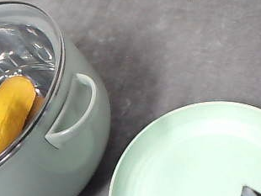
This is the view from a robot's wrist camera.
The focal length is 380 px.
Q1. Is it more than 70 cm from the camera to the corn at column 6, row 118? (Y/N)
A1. N

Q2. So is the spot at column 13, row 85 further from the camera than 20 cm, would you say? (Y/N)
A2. Y

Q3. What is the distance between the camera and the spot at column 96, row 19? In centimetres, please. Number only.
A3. 60.2

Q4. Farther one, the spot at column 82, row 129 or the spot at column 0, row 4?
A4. spot at column 0, row 4

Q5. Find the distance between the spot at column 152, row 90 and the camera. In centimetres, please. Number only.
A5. 48.5

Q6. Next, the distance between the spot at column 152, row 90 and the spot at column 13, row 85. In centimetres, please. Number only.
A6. 17.2

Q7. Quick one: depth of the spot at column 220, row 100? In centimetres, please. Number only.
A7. 44.1

